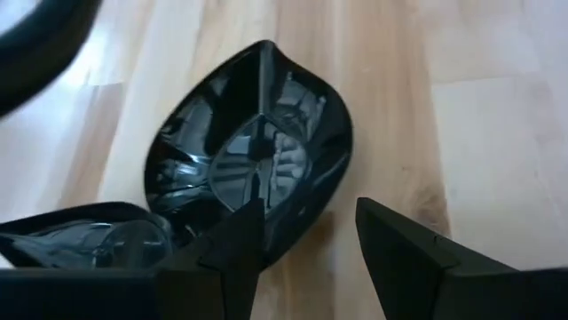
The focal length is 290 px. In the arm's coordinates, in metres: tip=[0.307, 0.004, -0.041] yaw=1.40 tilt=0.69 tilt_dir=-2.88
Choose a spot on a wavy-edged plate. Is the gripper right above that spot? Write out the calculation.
Wavy-edged plate: pixel (253, 152)
Going straight down, the gripper lands at: (317, 215)
Offset right in the picture ≈ -0.029 m
Offset up in the picture ≈ 0.029 m
Picture right, in the arm's axes = (cos(yaw), sin(yaw)) = (cos(1.40), sin(1.40)) = (0.170, 0.985)
Picture up, in the arm's axes = (-sin(yaw), cos(yaw)) = (-0.985, 0.170)
Move = offset right × picture right + offset up × picture up = -0.029 × (0.170, 0.985) + 0.029 × (-0.985, 0.170) = (-0.033, -0.024) m
Goal = tip + move = (0.307, 0.004) + (-0.033, -0.024) = (0.274, -0.020) m
Distance to move = √((-0.033)² + (-0.024)²) = 0.041 m
Lined up (within 0.02 m)? 0.041 ≥ 0.02, so no
